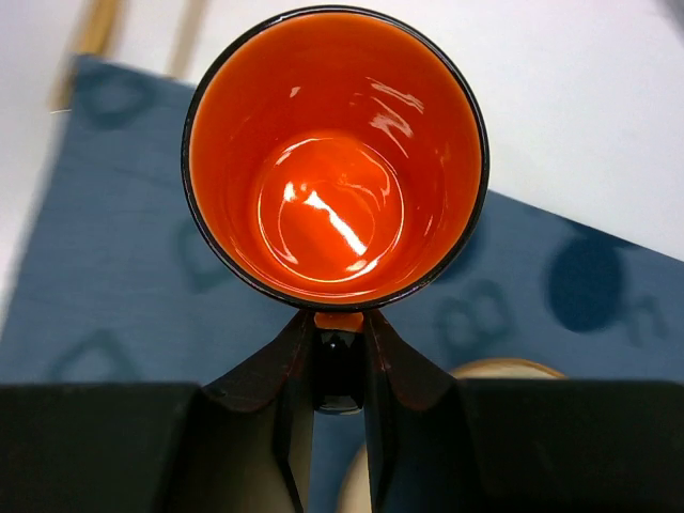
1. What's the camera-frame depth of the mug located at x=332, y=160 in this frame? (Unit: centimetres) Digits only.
15.6
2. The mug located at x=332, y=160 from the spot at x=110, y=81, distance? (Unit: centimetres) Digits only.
16.6
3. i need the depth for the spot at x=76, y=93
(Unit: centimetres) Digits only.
23.6
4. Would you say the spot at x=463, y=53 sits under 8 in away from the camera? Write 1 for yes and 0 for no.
0
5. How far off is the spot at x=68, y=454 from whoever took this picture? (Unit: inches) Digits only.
1.2
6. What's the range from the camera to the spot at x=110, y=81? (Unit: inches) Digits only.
9.4
